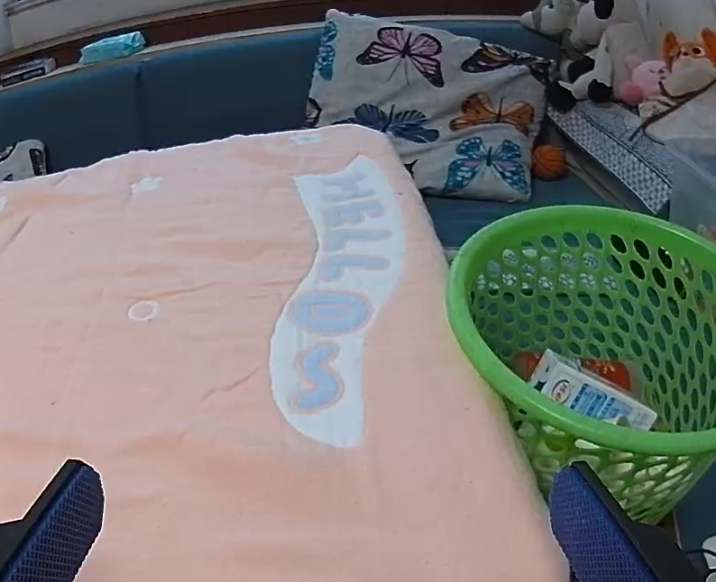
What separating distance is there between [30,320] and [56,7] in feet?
6.58

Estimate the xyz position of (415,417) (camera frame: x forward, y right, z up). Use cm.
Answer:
(30.2, 3.2, -7.0)

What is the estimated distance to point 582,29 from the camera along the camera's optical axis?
1233 millimetres

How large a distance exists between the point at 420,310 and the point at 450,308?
0.03m

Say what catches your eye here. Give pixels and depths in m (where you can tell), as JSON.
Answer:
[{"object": "blue sofa", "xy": [187, 98], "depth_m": 1.356}, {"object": "white carton", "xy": [588, 400]}, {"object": "green mesh basket", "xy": [624, 341]}]

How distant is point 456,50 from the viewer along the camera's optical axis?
1277 millimetres

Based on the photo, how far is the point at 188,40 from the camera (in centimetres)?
149.9

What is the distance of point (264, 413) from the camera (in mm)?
310

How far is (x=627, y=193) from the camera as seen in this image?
3.467ft

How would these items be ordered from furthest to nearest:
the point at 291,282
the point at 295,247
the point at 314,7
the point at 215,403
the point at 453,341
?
the point at 314,7, the point at 295,247, the point at 291,282, the point at 453,341, the point at 215,403

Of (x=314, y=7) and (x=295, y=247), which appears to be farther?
(x=314, y=7)

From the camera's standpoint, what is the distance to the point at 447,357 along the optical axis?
34.2 centimetres

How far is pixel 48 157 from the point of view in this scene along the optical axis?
1.37m

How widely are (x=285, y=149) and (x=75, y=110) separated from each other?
1006 millimetres

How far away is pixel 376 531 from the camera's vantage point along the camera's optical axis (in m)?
0.24

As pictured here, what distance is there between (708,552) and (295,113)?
129.4 centimetres

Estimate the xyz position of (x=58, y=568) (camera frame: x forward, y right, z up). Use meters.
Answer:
(0.079, -0.052, -0.049)

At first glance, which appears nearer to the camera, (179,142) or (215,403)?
(215,403)
